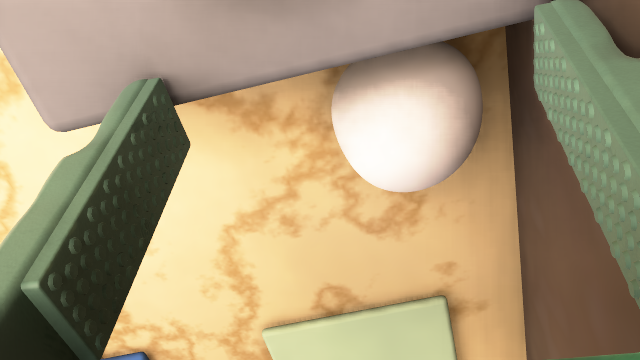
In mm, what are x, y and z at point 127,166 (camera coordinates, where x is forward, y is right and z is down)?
(122, -42, -3)

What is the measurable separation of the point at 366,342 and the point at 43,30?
0.653ft

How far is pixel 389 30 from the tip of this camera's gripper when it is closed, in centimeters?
1.6

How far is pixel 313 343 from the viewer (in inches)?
10.72

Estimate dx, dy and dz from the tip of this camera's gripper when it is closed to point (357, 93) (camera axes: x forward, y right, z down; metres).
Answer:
(0.028, 0.005, 0.000)

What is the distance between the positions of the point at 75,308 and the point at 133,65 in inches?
2.76

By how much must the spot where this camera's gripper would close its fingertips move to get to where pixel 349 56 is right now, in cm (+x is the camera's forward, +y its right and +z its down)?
(0.1, 0.1, -0.6)

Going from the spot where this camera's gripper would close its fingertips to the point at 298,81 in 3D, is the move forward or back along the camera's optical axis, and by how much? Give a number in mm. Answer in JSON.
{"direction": "forward", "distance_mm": 58}

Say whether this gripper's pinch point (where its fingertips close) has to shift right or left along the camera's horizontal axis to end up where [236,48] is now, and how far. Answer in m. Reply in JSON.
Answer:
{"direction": "left", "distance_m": 0.028}

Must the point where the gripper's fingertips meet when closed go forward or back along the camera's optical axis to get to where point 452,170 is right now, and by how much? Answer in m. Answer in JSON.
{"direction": "forward", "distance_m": 0.032}

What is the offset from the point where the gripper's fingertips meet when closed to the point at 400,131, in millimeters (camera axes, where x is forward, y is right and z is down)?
(20, 17, 12)

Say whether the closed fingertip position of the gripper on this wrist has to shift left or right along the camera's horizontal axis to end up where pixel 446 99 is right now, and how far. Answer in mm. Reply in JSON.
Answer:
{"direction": "right", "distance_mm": 31}

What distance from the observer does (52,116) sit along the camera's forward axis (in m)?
0.15

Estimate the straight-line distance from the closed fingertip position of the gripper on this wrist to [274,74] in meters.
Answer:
0.02

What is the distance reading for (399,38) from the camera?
0.14 meters

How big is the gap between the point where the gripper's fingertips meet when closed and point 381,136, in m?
0.03

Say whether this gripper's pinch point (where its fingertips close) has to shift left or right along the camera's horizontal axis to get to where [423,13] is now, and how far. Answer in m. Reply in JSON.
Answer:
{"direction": "right", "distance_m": 0.019}

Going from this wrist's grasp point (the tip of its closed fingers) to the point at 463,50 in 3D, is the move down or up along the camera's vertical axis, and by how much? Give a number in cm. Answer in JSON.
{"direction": "up", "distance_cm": 1.9}

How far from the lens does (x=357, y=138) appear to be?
0.558ft
